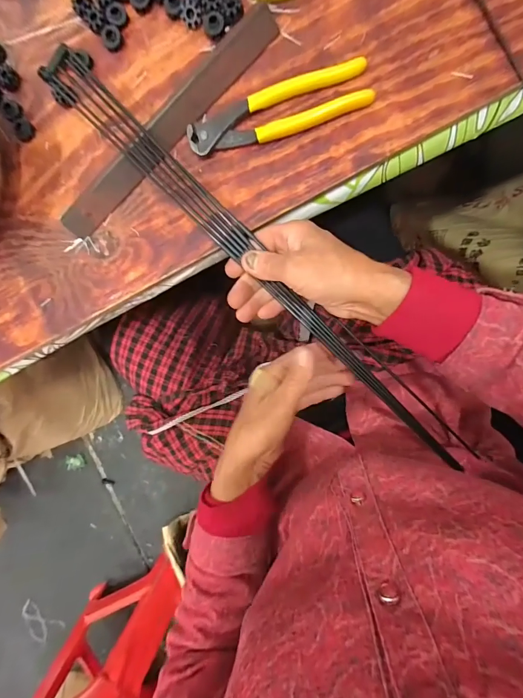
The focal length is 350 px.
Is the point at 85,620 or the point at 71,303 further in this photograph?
the point at 85,620

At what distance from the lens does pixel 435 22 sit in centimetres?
30.3

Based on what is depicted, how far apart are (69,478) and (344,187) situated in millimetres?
1448

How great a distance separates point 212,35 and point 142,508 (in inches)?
52.22

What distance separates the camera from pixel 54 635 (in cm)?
134.4

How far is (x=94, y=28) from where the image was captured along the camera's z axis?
0.329 m

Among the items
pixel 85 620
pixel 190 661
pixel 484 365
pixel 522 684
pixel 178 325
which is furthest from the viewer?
pixel 85 620

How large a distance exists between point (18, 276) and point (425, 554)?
17.03 inches

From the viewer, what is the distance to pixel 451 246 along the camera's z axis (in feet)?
2.402

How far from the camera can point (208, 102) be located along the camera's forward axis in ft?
1.064

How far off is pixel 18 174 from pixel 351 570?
1.525 feet

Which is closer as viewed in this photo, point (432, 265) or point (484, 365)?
point (484, 365)

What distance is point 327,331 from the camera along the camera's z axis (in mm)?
338

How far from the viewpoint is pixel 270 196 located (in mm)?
329

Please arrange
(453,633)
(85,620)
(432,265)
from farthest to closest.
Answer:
(85,620) > (432,265) > (453,633)

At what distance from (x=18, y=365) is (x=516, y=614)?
0.479 meters

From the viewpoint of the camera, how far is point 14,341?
0.370 m

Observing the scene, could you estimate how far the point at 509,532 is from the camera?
187mm

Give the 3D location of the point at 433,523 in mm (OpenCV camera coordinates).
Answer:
(108, 109, 218)

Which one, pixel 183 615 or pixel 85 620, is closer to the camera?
pixel 183 615

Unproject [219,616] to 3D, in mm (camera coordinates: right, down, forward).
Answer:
(-38, 243, 317)

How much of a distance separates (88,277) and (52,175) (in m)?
0.109

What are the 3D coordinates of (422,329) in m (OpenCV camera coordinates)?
(0.135, -0.017, 0.293)
